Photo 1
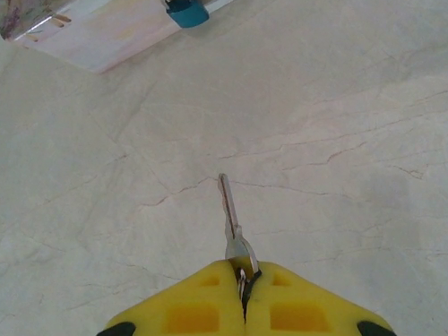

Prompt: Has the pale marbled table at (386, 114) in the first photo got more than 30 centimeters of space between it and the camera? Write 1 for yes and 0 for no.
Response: 0

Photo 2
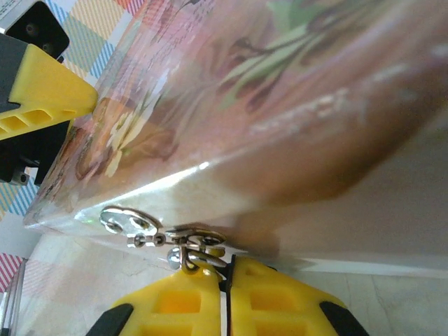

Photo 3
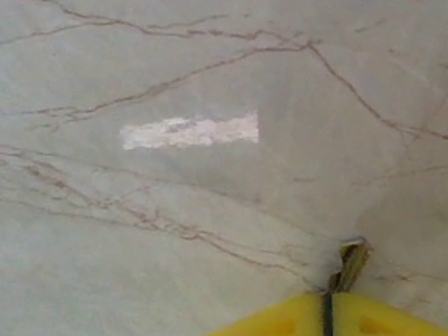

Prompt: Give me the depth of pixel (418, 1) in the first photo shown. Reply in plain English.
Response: Pixel (418, 1) in the first photo shown sits 22 centimeters from the camera.

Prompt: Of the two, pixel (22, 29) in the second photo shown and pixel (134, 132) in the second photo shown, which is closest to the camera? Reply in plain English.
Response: Measured from the camera, the closer of pixel (22, 29) in the second photo shown and pixel (134, 132) in the second photo shown is pixel (134, 132) in the second photo shown.

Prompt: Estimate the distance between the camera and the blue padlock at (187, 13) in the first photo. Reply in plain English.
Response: The blue padlock at (187, 13) in the first photo sits 25 centimeters from the camera.

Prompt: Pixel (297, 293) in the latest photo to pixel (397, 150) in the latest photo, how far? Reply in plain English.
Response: From pixel (297, 293) in the latest photo to pixel (397, 150) in the latest photo it is 3 centimeters.

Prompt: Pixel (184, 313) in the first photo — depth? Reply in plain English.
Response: From the lens, pixel (184, 313) in the first photo is about 7 centimeters away.

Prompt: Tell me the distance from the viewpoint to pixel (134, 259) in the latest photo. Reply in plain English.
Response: The z-distance from the camera to pixel (134, 259) in the latest photo is 11 centimeters.

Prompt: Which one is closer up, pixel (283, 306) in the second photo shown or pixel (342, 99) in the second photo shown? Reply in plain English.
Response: Depth-wise, of pixel (283, 306) in the second photo shown and pixel (342, 99) in the second photo shown, the nearer is pixel (342, 99) in the second photo shown.

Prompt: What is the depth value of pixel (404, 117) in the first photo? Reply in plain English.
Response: In camera coordinates, pixel (404, 117) in the first photo has a depth of 22 centimeters.

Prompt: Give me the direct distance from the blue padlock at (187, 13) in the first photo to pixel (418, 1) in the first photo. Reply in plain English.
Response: The distance of the blue padlock at (187, 13) in the first photo from pixel (418, 1) in the first photo is about 16 centimeters.

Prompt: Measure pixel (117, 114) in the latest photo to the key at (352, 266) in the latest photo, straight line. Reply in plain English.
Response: The 3D distance between pixel (117, 114) in the latest photo and the key at (352, 266) in the latest photo comes to 4 centimeters.

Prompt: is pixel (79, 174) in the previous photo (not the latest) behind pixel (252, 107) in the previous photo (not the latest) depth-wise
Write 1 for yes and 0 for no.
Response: 1

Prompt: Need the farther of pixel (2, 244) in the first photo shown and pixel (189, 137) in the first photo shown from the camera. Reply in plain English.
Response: Given pixel (2, 244) in the first photo shown and pixel (189, 137) in the first photo shown, the farther one from the lens is pixel (2, 244) in the first photo shown.

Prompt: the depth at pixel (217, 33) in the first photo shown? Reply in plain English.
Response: Looking through the camera, pixel (217, 33) in the first photo shown is about 28 centimeters away.

